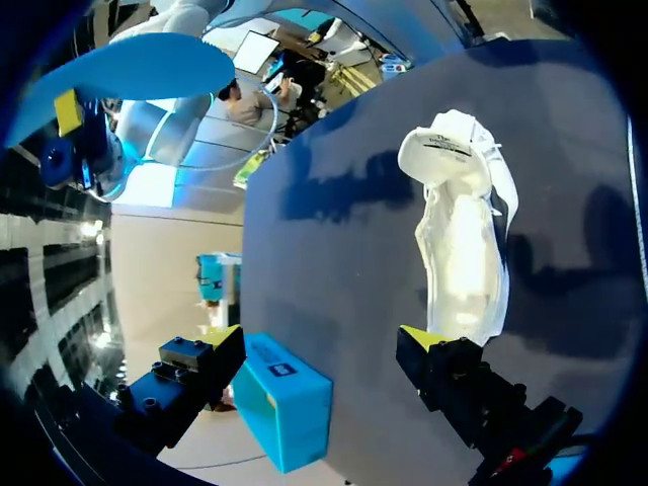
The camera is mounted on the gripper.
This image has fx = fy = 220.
Along the camera's viewing axis, point (380, 79) is 1.29 metres out.
The camera sees point (318, 84) at a depth of 1.90 metres.
Seen from the camera, point (217, 206) lies further off than point (159, 170) by about 0.71 metres.
Point (154, 306) is at a depth of 1.79 metres.
